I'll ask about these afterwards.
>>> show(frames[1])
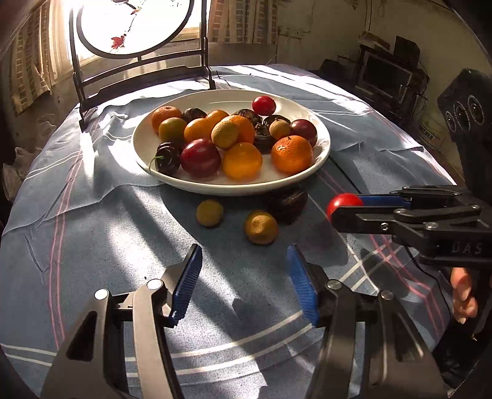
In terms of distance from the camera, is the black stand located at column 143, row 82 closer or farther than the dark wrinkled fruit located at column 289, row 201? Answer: farther
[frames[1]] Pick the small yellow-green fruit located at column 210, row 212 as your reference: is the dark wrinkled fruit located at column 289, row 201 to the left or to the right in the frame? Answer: right
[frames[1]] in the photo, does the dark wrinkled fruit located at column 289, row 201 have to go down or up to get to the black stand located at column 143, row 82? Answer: up
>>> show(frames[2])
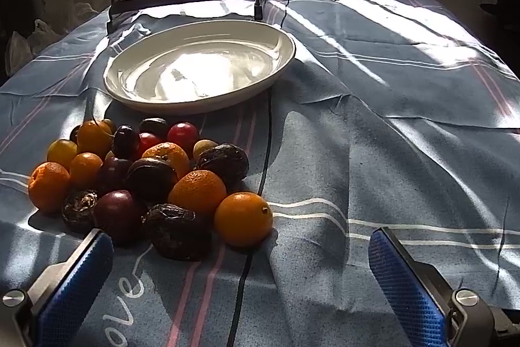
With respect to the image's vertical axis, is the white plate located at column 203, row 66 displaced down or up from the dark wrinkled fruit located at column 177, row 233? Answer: up
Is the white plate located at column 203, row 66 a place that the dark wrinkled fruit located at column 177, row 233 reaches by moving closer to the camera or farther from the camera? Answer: farther
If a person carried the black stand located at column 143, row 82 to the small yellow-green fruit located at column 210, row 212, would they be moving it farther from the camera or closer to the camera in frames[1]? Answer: closer
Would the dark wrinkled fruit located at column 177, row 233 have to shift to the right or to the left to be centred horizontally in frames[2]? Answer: right
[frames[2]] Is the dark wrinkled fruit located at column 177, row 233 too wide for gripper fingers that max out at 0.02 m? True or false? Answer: true
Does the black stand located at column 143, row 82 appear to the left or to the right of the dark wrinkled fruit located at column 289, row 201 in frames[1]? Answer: left
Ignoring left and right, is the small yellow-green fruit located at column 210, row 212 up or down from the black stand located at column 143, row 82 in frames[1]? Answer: down
